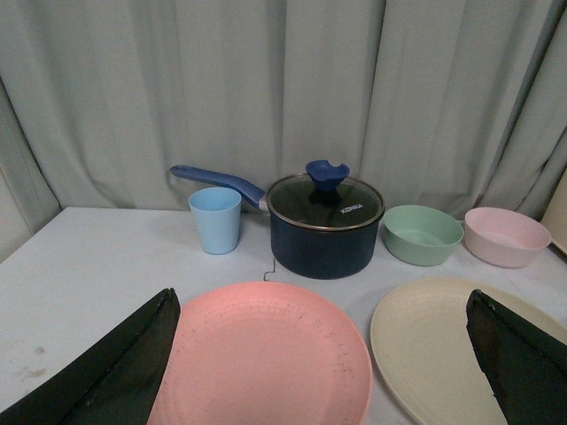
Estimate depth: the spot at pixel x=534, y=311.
42.4 centimeters

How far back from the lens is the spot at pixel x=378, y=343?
38.6 centimeters

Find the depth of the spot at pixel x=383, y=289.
48.6 centimeters

